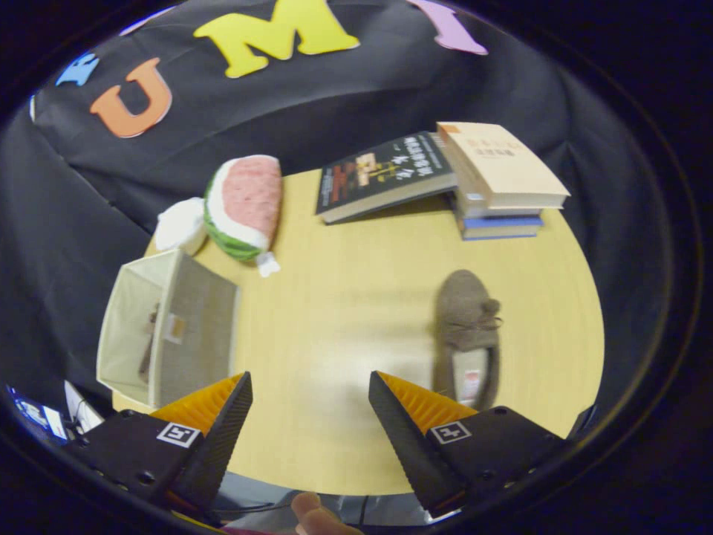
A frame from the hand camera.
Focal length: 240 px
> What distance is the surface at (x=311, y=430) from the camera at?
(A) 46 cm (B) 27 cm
B
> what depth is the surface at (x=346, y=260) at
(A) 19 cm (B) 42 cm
B
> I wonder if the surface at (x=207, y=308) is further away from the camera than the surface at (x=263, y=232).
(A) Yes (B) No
B
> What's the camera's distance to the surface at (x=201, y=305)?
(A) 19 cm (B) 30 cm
B
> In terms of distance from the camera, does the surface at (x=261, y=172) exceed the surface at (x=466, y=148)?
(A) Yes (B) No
A
